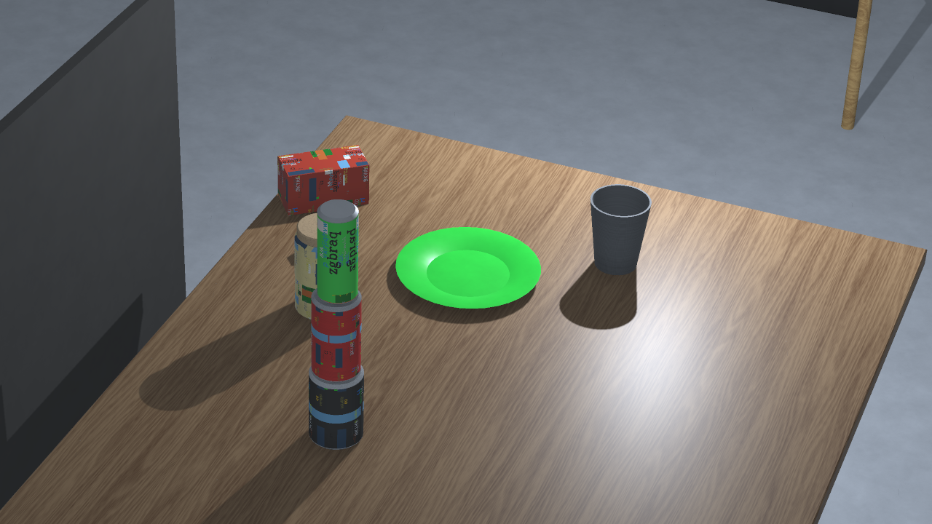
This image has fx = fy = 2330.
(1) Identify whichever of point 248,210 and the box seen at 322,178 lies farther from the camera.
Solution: point 248,210
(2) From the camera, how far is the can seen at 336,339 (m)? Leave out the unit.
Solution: 3.04
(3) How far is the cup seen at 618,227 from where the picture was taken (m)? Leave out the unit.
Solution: 3.46
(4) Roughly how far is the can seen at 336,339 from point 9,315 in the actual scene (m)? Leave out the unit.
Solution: 0.78
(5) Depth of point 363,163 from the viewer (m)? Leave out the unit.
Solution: 3.62
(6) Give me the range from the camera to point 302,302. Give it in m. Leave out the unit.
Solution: 3.38
